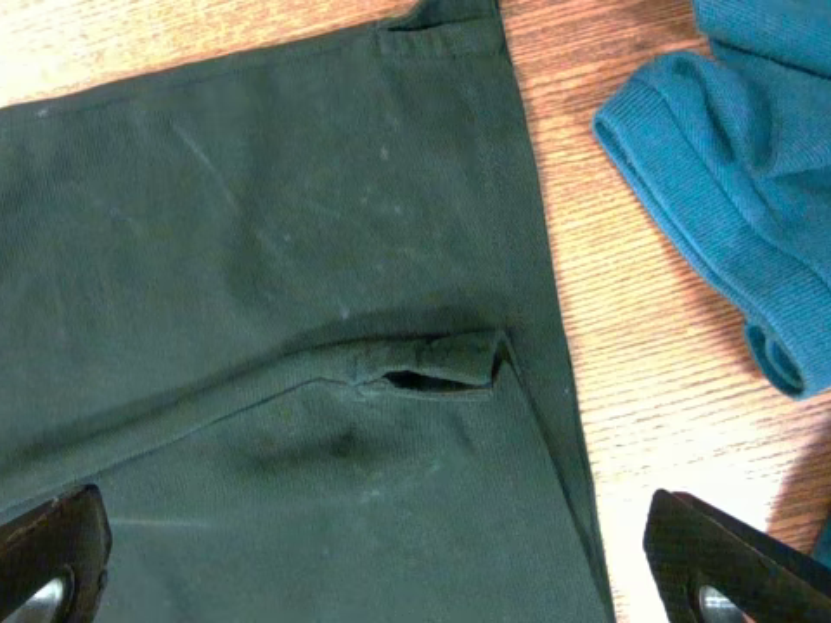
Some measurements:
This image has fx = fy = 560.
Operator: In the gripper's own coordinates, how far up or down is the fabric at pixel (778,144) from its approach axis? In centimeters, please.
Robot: 4.5 up
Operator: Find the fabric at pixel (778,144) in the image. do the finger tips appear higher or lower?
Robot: lower
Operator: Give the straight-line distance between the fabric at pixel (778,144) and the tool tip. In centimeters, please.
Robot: 17.3
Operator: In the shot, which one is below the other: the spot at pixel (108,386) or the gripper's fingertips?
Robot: the gripper's fingertips
